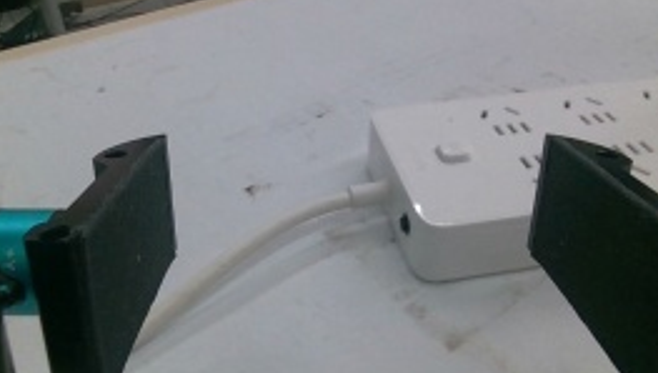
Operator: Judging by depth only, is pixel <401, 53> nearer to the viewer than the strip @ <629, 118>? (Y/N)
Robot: N
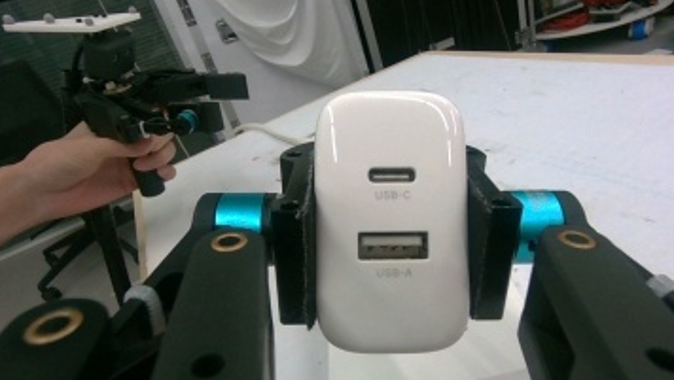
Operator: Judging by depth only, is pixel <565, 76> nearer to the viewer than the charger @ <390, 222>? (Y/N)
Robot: N
